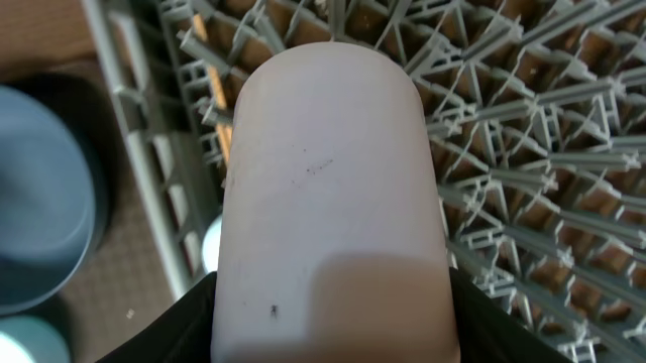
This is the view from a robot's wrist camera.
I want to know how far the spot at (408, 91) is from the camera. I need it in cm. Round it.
10
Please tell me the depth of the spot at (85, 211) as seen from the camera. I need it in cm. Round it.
33
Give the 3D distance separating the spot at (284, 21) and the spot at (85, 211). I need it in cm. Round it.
27
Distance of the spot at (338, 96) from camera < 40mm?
nope
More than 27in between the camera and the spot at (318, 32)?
nope
